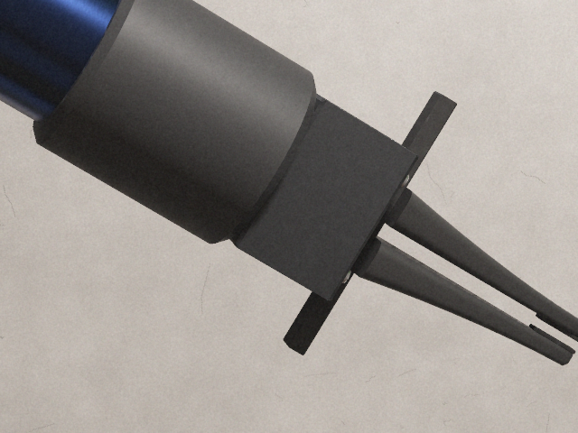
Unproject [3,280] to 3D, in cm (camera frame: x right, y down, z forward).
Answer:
(-11.7, 2.6, 100.8)

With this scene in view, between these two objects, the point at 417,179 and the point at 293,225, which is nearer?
the point at 293,225

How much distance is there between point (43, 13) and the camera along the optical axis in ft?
2.330

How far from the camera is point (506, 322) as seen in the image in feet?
2.521

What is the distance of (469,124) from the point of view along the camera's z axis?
1.012 m

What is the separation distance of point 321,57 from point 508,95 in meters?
0.078

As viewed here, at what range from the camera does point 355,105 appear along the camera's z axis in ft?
3.318

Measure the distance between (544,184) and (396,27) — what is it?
8.9cm

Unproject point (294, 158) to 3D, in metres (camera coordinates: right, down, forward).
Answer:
(0.002, -0.017, 0.734)

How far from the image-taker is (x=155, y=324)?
1.008m

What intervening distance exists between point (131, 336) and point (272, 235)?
281 millimetres

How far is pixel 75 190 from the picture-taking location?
1.010m

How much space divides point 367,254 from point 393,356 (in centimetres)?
25.6

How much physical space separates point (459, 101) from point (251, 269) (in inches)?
4.32

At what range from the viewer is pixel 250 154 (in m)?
0.721

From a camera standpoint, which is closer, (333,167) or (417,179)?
(333,167)

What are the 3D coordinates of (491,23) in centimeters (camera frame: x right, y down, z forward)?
(8.3, -7.9, 101.3)

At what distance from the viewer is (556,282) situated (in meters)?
1.010

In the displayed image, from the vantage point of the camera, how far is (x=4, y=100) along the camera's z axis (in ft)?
2.400

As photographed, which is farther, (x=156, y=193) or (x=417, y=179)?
(x=417, y=179)

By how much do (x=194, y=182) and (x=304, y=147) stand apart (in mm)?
36
